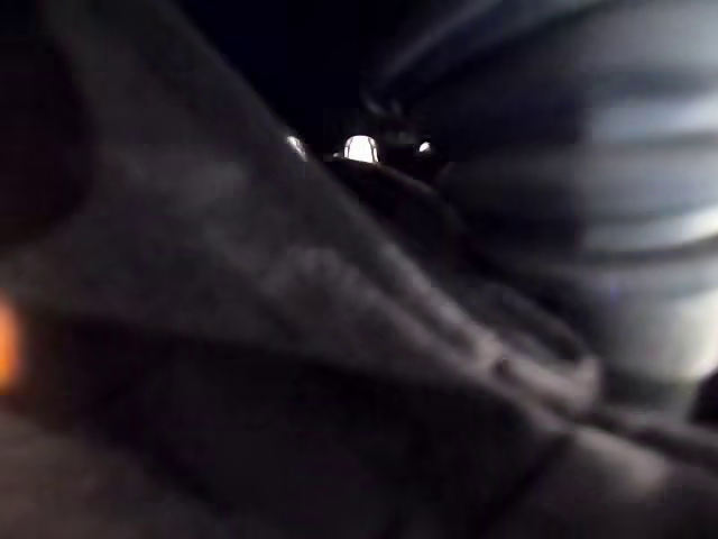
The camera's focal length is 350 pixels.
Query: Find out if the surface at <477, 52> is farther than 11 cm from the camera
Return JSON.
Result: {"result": false}
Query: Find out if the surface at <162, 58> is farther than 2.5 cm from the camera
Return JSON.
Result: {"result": true}
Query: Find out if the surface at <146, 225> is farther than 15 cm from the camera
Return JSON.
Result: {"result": false}
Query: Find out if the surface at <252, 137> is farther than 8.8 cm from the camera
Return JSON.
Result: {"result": false}
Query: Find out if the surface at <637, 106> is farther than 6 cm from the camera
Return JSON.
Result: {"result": true}
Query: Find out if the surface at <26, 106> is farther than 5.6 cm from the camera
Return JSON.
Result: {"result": true}
